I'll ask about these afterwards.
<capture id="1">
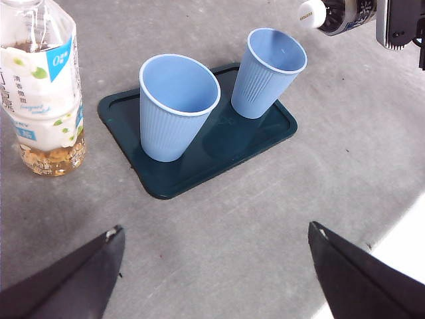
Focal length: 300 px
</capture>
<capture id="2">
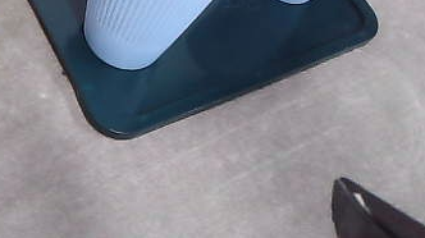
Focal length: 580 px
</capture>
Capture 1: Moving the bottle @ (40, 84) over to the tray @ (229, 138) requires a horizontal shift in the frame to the right.
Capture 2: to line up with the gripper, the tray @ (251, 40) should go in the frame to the left.
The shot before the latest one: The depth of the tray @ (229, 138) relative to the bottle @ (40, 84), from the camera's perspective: farther.
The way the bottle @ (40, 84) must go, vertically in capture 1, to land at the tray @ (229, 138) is down.
